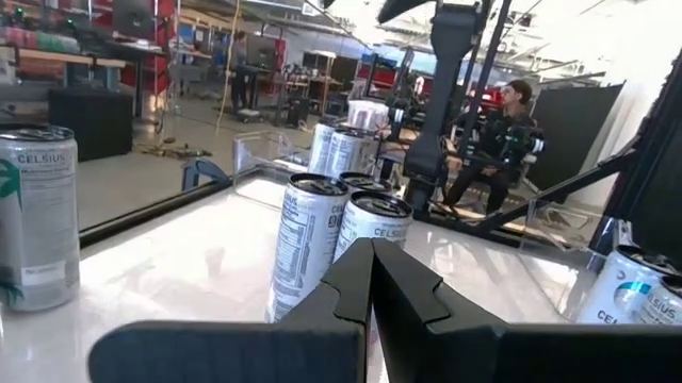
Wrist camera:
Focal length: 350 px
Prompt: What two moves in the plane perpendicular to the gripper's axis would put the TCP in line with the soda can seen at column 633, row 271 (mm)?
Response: right: 231 mm; down: 102 mm

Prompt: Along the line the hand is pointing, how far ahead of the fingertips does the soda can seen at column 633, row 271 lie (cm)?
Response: roughly 14.9 cm

